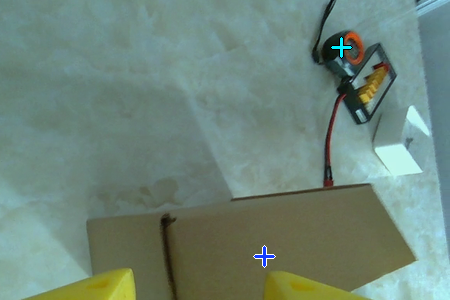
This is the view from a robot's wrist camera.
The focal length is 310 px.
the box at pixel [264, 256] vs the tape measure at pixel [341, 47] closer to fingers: the box
